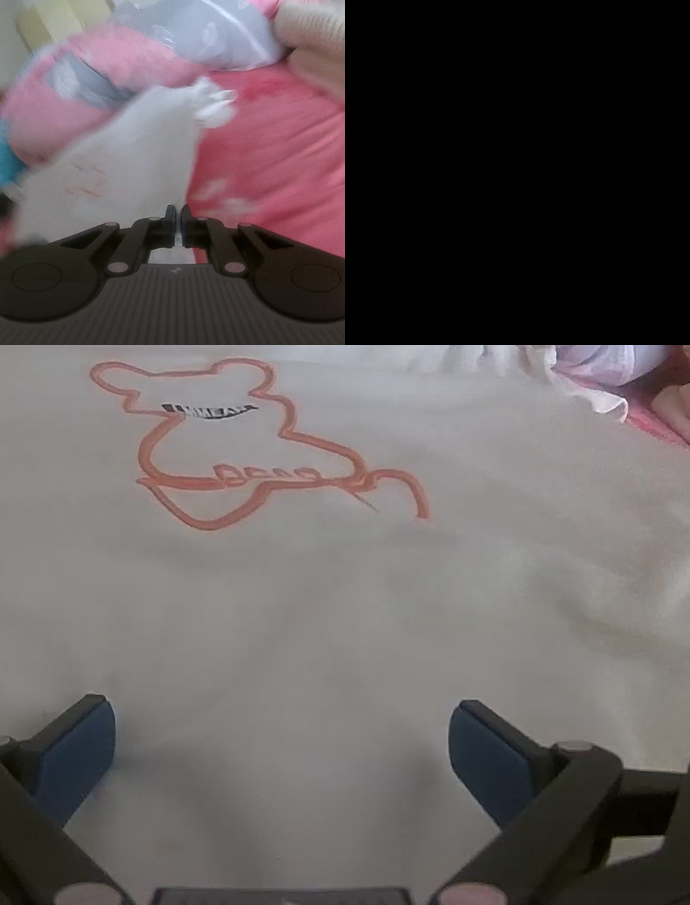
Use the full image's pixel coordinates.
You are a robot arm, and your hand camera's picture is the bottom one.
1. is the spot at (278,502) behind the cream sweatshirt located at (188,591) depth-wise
Yes.
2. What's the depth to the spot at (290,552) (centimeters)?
Approximately 20.8cm.
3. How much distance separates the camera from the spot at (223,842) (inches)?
Approximately 4.9in.
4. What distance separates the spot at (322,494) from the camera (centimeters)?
Approximately 24.1cm.
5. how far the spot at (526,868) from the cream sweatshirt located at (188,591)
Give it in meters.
Approximately 0.134m.
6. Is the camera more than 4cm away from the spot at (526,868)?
Yes.
